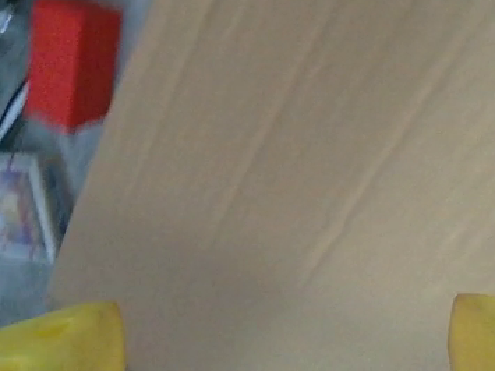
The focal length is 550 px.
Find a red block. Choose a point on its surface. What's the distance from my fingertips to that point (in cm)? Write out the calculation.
Where the fingertips would meet: pixel (286, 325), depth ≈ 9.3 cm
Red block: pixel (75, 31), depth ≈ 24.5 cm
Ahead = object depth - fingertip depth = 24.5 - 9.3 = 15.2 cm
Right of the fingertips ≈ -9.3 cm
Down from the fingertips ≈ -7.5 cm
Total distance = sqrt(ahead^2 + right^2 + down^2) = sqrt(15.2^2 + (-9.3)^2 + (-7.5)^2) = 19.3 cm
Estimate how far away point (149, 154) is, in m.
0.216
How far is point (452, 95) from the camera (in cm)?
16.0
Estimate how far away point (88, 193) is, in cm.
23.6
